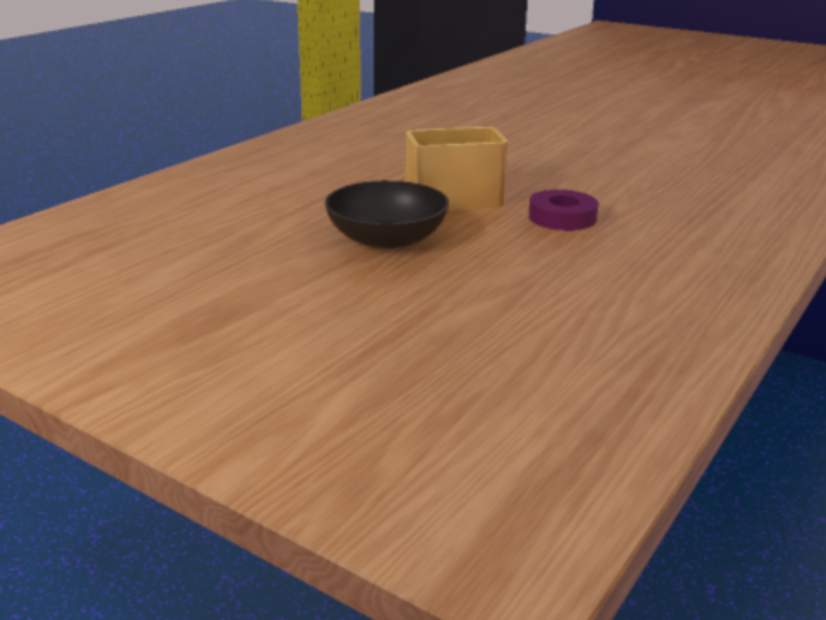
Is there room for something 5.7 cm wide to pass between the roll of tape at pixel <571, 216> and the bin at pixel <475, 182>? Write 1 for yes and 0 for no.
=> 0
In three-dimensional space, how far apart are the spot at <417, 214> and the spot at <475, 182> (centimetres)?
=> ~8.1 cm.
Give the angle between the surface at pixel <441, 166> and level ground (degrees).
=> ~90 deg.
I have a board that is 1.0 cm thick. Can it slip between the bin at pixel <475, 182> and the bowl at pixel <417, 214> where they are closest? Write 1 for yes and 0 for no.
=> 1
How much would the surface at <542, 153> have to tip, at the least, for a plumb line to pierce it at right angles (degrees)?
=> ~0 deg.
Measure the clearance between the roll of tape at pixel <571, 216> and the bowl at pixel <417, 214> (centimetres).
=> ~9.7 cm.
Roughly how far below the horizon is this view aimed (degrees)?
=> ~28 deg.
